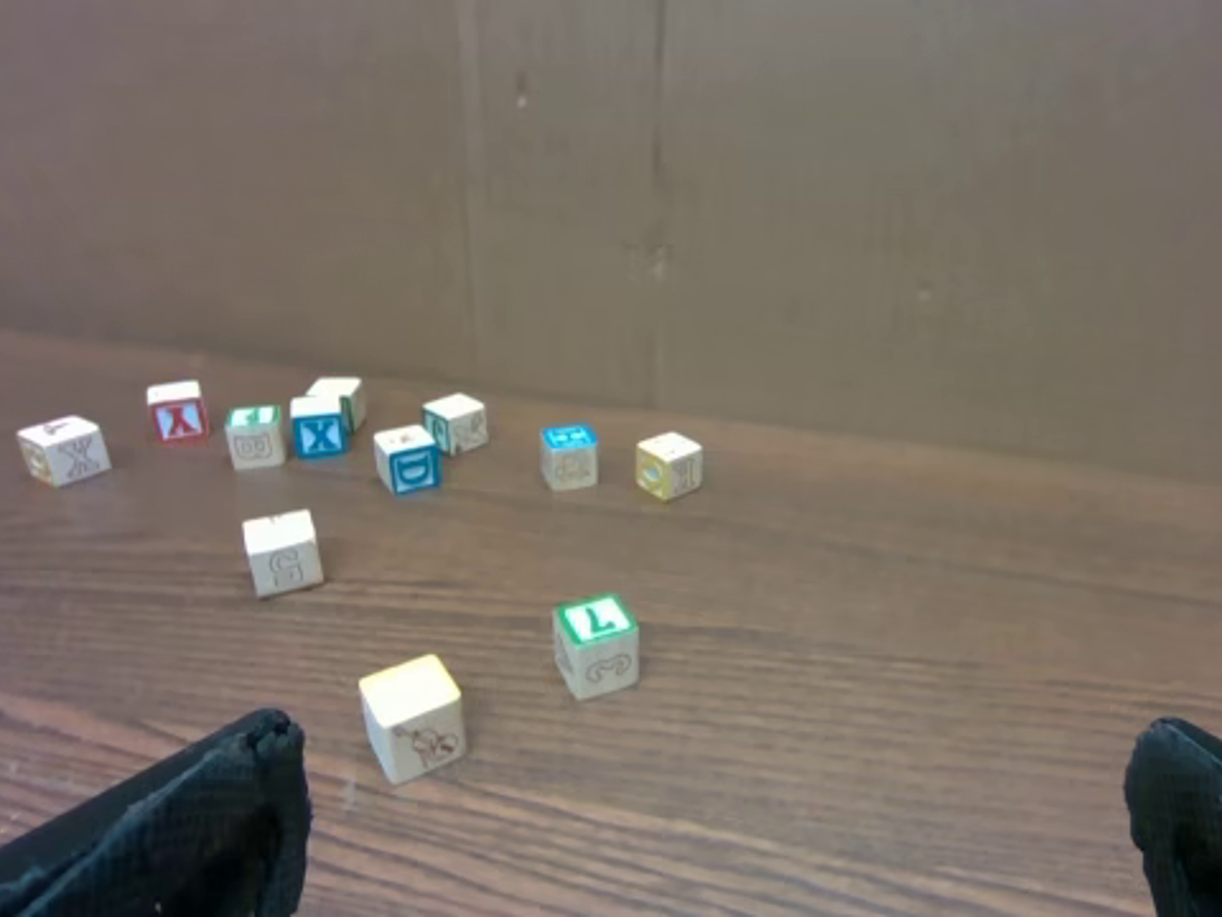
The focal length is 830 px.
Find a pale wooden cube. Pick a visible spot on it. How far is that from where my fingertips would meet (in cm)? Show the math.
Where the fingertips would meet: pixel (734, 758), depth ≈ 9.5 cm
Pale wooden cube: pixel (668, 454), depth ≈ 51.0 cm
Ahead = object depth − fingertip depth = 51.0 − 9.5 = 41.5 cm
Right of the fingertips ≈ -4.2 cm
Down from the fingertips ≈ -3.5 cm
Distance = √(ahead² + right² + down²) = √(41.5² + (-4.2)² + (-3.5)²) = 41.9 cm
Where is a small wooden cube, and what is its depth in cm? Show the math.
Position in the image: (62, 444)
Edge pixels: (55, 422), (73, 483)
Apparent size = √((73 − 55)² + (483 − 422)²) = 64 px
Actual size ≈ 3.7 cm
Depth = focal length × actual size ÷ apparent size = 830 × 3.7 ÷ 64 = 48.0 cm
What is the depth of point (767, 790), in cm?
32.1
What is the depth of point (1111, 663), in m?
0.404
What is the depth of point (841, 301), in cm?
58.8
